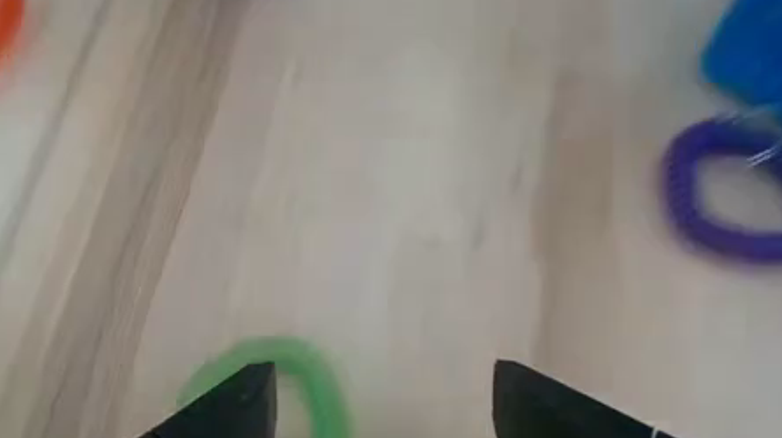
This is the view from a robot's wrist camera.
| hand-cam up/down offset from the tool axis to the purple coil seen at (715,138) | up: 1.6 inches |
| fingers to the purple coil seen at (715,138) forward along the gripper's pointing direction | 3.8 inches |
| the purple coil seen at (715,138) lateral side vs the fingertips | right |
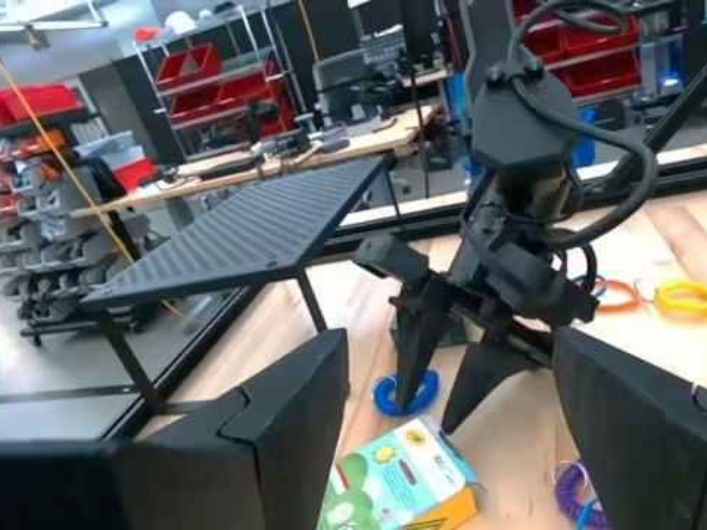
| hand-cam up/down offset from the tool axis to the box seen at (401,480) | down: 6.6 inches |
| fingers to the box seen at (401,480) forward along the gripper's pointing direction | 5.3 inches |
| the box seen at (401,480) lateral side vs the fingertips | left |
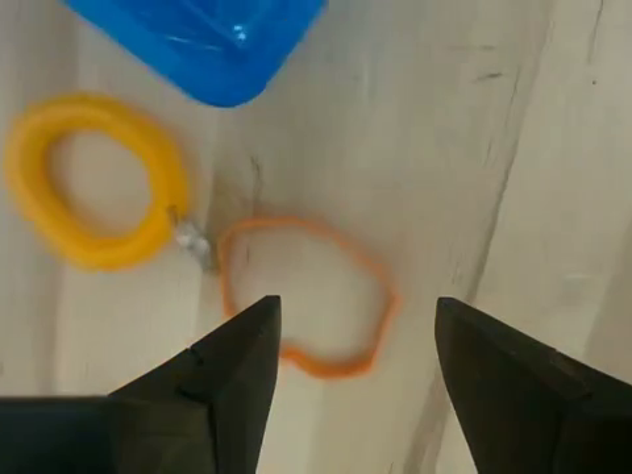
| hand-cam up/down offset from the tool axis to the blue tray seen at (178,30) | up: 2.5 inches |
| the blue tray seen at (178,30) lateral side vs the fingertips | left |
